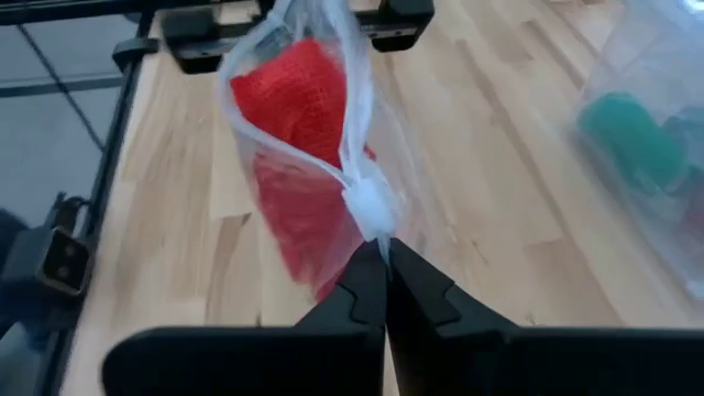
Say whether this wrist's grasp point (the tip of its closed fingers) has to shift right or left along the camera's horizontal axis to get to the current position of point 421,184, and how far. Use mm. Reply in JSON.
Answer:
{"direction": "right", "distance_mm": 56}

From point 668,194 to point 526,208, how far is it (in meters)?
0.105

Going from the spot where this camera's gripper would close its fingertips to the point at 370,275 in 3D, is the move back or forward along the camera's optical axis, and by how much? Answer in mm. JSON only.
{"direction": "back", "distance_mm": 31}

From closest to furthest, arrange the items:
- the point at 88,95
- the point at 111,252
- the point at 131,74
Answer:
the point at 111,252
the point at 131,74
the point at 88,95

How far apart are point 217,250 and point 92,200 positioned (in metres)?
0.142

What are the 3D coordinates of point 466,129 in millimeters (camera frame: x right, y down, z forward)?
(122, -74, 379)

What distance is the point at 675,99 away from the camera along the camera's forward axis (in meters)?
0.273

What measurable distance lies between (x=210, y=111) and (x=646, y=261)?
1.455ft

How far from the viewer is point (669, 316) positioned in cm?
26.6

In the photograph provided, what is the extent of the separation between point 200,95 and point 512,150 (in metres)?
0.353

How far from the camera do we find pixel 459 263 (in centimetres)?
29.5

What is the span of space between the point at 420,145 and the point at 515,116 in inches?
4.53

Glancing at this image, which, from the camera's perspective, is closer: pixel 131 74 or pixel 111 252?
pixel 111 252

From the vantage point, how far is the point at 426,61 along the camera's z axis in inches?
17.50

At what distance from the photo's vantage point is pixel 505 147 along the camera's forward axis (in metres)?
0.364

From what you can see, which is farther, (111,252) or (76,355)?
(111,252)

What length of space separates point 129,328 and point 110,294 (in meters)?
0.037

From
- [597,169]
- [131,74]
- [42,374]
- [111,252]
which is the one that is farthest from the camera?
[131,74]

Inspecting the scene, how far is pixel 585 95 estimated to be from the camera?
0.360m

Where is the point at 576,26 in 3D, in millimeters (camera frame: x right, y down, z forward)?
(302, -231, 476)

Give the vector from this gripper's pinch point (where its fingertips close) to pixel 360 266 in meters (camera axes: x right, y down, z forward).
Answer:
(-0.009, -0.003, -0.026)

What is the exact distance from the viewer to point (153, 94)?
423mm

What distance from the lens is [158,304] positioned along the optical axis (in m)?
0.281

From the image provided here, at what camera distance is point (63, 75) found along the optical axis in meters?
1.531

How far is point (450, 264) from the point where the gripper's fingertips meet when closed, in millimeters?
201

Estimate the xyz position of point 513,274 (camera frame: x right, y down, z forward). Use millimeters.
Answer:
(130, 61, 288)

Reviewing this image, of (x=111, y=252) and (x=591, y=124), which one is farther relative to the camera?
(x=591, y=124)
